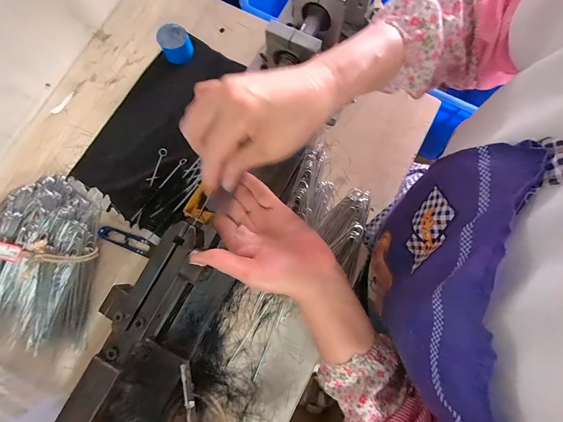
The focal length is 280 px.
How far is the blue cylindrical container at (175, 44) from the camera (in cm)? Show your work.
Opposite edges: (165, 24), (185, 63)
Actual size: about 7.4 cm
Apparent size = sqrt((185 - 165)^2 + (63 - 24)^2) = 44 px
Distance from the camera = focal length * actual size / apparent size = 280 * 7.4 / 44 = 47.1 cm
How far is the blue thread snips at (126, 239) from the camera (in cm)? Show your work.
Opposite edges: (99, 228), (152, 250)
Actual size: about 8.9 cm
Apparent size = sqrt((152 - 99)^2 + (250 - 228)^2) = 57 px
Distance from the camera = focal length * actual size / apparent size = 280 * 8.9 / 57 = 43.7 cm
